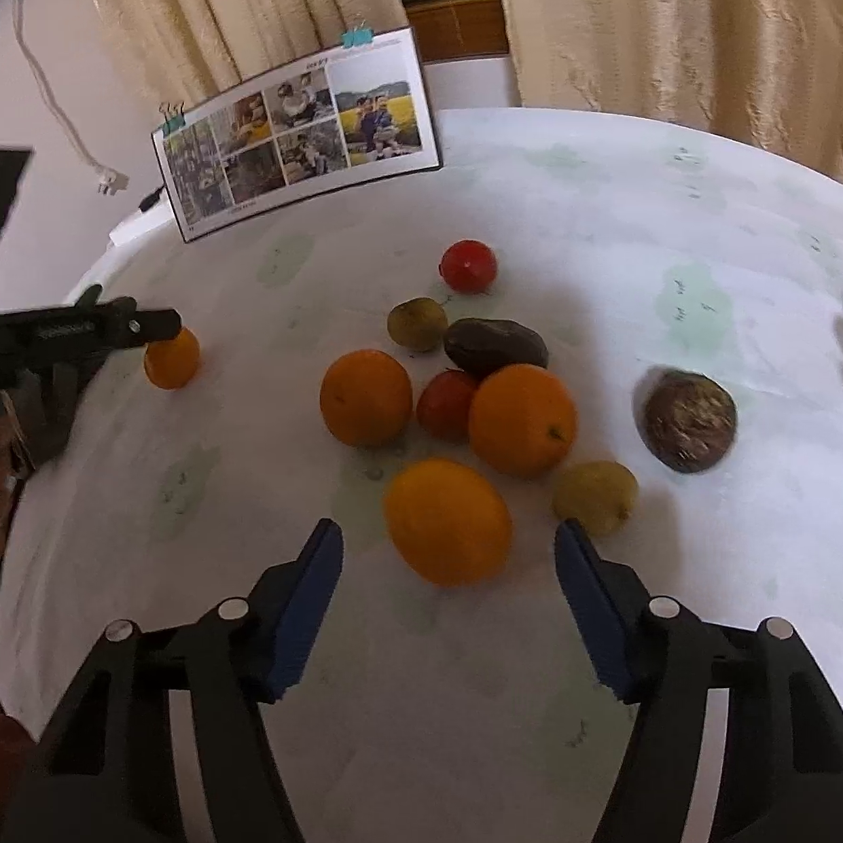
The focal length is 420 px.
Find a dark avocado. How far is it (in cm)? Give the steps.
Position in the image: (494, 345)
Endpoints: (444, 349), (547, 349)
Apparent size = 547 - 444 = 103 px
Actual size ≈ 4.2 cm
Depth = focal length * actual size / apparent size = 420 * 4.2 / 103 = 17.1 cm
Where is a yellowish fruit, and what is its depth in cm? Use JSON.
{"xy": [594, 496], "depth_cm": 12.4}
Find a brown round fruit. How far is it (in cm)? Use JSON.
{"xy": [689, 420], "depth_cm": 13.1}
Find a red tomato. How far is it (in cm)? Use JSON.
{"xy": [469, 267], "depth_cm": 20.2}
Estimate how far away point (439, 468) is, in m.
0.13
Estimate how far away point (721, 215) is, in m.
0.22
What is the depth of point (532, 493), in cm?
15.0
